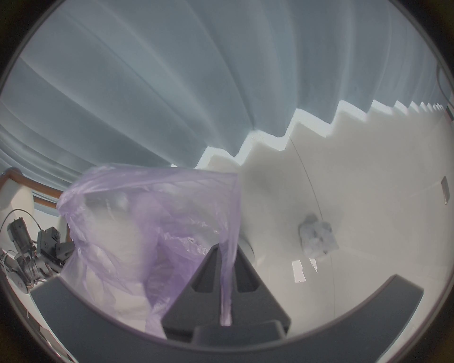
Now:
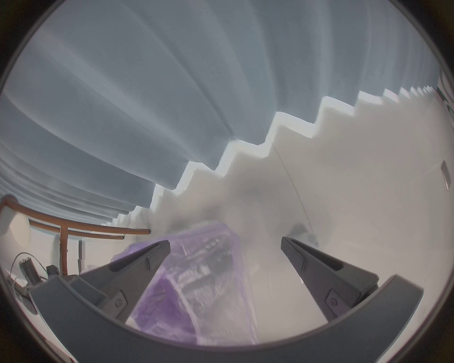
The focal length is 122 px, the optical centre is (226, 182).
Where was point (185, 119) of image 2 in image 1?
[217, 103]
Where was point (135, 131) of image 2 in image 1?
[161, 110]
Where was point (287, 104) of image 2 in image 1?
[307, 103]
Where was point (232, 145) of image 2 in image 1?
[252, 135]
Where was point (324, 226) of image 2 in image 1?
[332, 217]
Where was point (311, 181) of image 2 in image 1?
[324, 176]
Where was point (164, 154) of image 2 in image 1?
[186, 137]
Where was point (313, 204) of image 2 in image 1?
[324, 196]
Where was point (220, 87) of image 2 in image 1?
[255, 79]
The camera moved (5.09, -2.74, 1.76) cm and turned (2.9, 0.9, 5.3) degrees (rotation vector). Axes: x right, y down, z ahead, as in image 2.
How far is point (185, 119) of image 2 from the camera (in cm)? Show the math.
Same point in image 1: (217, 103)
Lens distortion: too large to triangulate
Estimated depth ≈ 25.4 cm
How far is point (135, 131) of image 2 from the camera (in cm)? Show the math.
Same point in image 1: (161, 110)
Lens distortion: too large to triangulate
Estimated depth ≈ 28.3 cm
